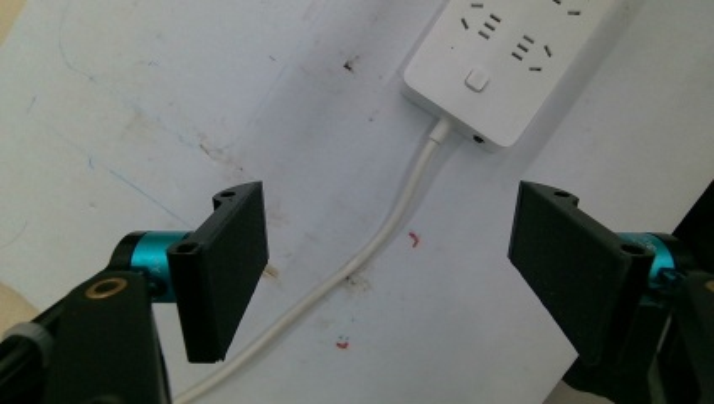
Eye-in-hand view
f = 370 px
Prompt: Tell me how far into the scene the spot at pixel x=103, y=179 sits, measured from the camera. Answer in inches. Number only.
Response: 11.3

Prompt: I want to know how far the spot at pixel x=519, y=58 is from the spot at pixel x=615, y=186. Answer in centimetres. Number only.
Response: 11.6

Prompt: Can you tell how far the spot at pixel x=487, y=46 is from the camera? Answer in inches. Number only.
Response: 9.2

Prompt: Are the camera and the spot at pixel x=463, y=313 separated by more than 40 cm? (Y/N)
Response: N

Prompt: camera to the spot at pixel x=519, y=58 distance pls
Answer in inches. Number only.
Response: 9.2

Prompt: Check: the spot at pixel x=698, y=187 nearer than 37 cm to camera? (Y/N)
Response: Y

